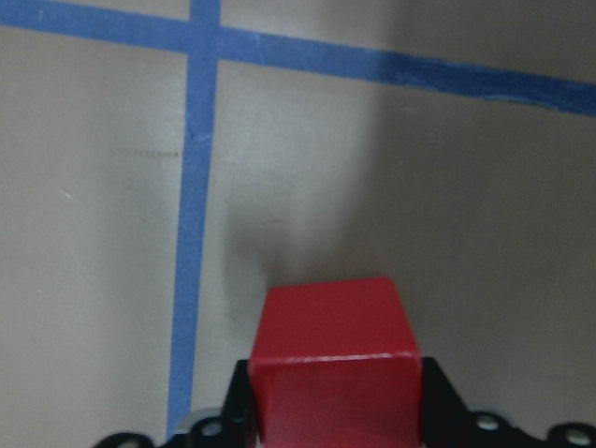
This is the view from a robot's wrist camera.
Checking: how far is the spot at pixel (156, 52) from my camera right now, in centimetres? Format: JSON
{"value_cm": 14.4}
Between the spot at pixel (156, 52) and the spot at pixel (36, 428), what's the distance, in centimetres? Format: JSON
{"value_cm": 17.5}
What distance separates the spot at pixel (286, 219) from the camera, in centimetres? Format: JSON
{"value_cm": 16.0}
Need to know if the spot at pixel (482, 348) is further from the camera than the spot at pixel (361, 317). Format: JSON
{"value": true}
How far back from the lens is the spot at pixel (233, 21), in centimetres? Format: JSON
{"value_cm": 14.0}
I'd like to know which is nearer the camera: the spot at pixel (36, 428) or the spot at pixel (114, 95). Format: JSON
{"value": "spot at pixel (114, 95)"}
